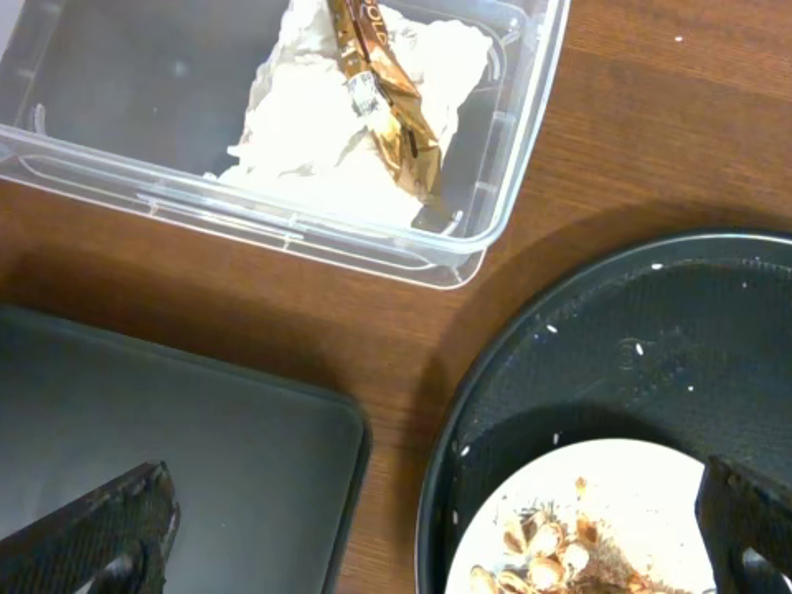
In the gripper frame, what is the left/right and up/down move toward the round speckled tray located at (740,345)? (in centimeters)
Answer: To line the gripper up with the round speckled tray located at (740,345) in its own frame, it should move 17.9 centimeters to the right and 9.4 centimeters down.
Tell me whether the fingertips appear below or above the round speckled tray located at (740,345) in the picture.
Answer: In the picture, the fingertips are below the round speckled tray located at (740,345).
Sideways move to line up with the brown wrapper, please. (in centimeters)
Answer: I need to move sideways to line up with the brown wrapper, and the move is 3.0 centimeters to the left.
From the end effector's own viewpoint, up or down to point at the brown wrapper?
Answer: To be aimed dead at the brown wrapper, I should move in my camera view up.
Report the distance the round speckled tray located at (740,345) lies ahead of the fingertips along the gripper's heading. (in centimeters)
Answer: The approach depth from the fingertips to the round speckled tray located at (740,345) is about 20.4 centimeters.
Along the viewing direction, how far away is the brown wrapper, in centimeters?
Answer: Looking through the camera, the brown wrapper is about 29.5 centimeters away.
